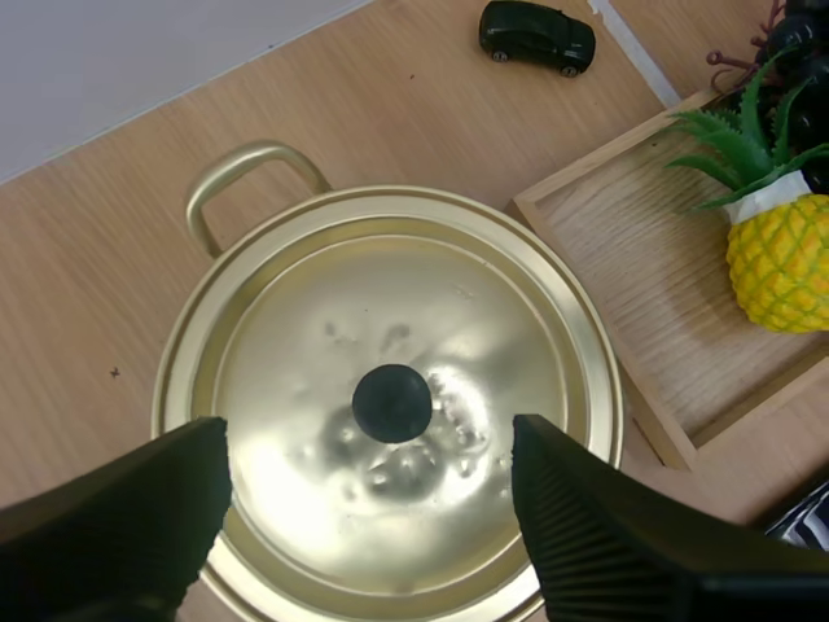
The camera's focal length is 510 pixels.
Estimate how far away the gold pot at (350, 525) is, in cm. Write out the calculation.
Real size ≈ 17.2 cm
Edges: (162, 364), (621, 442)
Size in pixels = sqrt((621 - 162)^2 + (442 - 364)^2) = 466 px
Depth = focal length * real size / size in pixels = 510 * 17.2 / 466 = 18.8 cm
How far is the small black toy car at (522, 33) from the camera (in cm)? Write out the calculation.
Real size ≈ 6.6 cm
Edges: (481, 25), (593, 49)
Size in pixels = sqrt((593 - 481)^2 + (49 - 25)^2) = 115 px
Depth = focal length * real size / size in pixels = 510 * 6.6 / 115 = 29.3 cm
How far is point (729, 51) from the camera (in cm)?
31.0
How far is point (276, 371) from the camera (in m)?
0.189
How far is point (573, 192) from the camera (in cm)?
27.6
